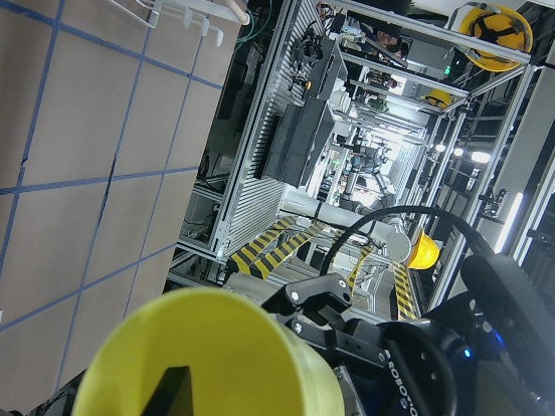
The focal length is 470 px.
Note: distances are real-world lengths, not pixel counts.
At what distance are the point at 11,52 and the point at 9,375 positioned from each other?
0.56 m

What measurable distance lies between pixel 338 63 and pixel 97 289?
5.696ft

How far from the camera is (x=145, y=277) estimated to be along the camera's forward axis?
1.27m

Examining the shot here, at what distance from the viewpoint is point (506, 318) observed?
0.830ft

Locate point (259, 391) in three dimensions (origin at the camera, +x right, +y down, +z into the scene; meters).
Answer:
(-0.006, 0.061, 0.155)

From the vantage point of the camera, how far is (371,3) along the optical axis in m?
2.15

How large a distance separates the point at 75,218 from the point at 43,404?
486mm

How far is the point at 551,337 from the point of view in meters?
0.23

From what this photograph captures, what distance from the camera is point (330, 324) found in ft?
0.94

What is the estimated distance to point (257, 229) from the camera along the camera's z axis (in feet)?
8.70

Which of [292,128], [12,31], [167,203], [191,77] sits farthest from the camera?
[292,128]

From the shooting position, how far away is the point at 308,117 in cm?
207.3

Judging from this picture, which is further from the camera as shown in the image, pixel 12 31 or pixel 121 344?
pixel 12 31

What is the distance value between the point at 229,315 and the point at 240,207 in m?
1.91

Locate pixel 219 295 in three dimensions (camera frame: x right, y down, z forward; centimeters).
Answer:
(-1.8, 2.8, 15.0)

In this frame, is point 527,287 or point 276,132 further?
point 276,132

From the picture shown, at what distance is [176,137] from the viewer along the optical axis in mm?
1142

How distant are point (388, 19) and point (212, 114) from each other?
848mm

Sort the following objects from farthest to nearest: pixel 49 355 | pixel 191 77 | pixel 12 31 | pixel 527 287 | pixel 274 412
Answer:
1. pixel 191 77
2. pixel 49 355
3. pixel 12 31
4. pixel 527 287
5. pixel 274 412

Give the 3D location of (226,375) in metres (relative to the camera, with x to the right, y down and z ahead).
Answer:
(-0.017, 0.057, 0.160)

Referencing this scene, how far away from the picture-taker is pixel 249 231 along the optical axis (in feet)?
8.05

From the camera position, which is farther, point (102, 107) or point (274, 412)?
point (102, 107)

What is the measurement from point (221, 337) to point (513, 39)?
192.9 cm
